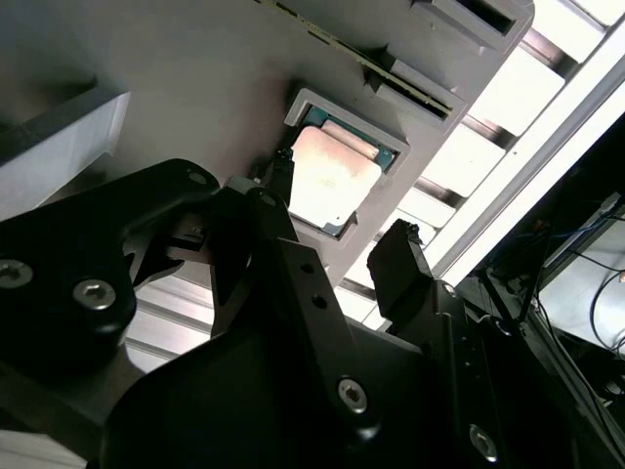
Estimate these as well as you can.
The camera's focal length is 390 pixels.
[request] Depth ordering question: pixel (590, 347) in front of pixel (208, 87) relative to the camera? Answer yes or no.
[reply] no
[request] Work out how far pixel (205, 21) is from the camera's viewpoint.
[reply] 6.3 inches
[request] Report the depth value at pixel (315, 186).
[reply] 7.3 inches
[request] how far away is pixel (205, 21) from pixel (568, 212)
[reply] 46.0 inches
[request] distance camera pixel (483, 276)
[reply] 46.0 inches
